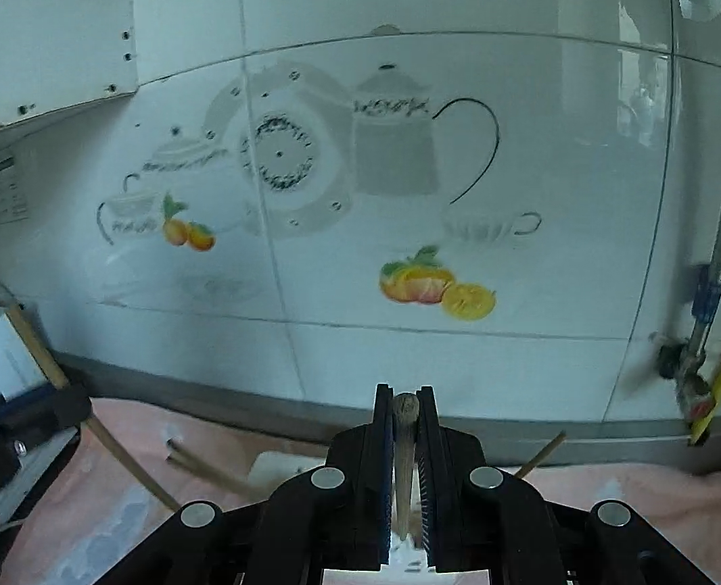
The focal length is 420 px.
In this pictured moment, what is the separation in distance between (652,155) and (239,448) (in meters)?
0.522

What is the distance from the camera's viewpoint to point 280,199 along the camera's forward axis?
34.5 cm

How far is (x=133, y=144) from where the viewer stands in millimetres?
355

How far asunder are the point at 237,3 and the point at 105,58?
0.129 meters

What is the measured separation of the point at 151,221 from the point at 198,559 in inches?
16.08

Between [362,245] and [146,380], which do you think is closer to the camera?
[362,245]

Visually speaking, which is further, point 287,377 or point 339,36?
point 287,377

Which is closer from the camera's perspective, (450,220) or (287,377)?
(450,220)

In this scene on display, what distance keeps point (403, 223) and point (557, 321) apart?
159mm

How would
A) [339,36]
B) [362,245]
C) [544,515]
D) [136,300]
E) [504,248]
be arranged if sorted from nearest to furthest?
[544,515], [339,36], [504,248], [362,245], [136,300]

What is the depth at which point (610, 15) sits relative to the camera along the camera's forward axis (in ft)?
0.669

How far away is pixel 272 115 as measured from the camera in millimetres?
310

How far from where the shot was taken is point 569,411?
378 millimetres

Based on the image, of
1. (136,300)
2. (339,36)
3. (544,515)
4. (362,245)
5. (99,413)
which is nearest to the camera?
(544,515)

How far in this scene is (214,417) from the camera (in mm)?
488

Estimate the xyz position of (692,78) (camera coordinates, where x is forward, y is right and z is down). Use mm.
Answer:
(202, 240, -161)

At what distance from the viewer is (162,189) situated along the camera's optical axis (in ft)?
1.220

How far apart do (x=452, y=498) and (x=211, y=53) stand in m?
0.357

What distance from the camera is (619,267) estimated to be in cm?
29.3

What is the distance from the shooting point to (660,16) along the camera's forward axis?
189 mm

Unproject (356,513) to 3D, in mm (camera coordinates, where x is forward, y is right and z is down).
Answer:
(72, -1, 42)

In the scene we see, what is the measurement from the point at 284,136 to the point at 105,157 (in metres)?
0.223

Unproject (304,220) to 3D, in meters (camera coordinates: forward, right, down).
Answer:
(0.350, -0.048, -0.061)
